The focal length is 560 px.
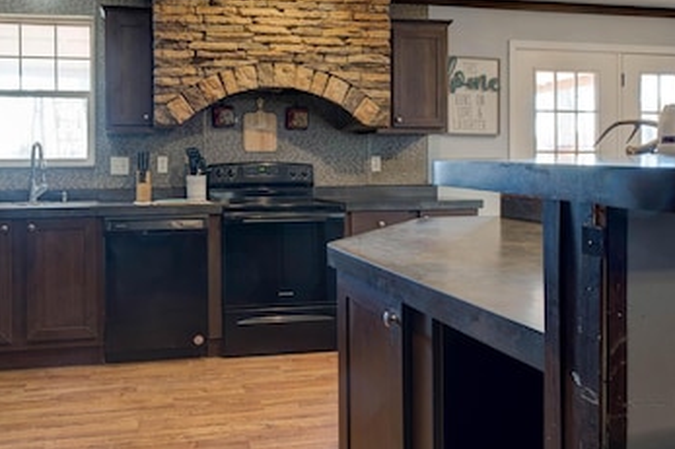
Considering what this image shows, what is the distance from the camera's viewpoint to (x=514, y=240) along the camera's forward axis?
1835mm

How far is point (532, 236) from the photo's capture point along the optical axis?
1.92 meters

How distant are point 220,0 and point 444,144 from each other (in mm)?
2227

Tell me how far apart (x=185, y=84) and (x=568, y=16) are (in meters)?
3.46

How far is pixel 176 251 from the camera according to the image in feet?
11.0

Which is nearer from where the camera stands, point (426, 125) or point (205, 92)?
point (205, 92)

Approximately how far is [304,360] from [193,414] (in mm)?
935

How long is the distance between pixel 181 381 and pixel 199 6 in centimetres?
234

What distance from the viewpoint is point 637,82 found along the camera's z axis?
17.5 feet

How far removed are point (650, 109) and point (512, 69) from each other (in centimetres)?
142

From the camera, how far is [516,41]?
4.90m

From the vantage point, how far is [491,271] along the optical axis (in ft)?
4.42

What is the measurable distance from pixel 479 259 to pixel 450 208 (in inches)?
105

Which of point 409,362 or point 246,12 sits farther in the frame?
point 246,12

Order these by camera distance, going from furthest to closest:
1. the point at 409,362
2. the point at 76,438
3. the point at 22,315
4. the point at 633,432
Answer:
the point at 22,315 → the point at 76,438 → the point at 409,362 → the point at 633,432

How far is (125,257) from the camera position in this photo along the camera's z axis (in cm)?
325

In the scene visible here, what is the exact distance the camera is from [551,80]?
5.06 metres

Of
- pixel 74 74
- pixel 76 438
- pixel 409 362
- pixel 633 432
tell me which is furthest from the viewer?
pixel 74 74

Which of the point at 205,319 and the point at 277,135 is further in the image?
the point at 277,135

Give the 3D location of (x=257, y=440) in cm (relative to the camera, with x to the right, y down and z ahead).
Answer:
(-37, 93, 252)

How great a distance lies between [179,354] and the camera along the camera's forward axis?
3.45 m

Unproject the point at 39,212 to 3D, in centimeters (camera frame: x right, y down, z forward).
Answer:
(-179, -6, 312)

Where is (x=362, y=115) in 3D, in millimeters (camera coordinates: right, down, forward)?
(157, -778, 3962)
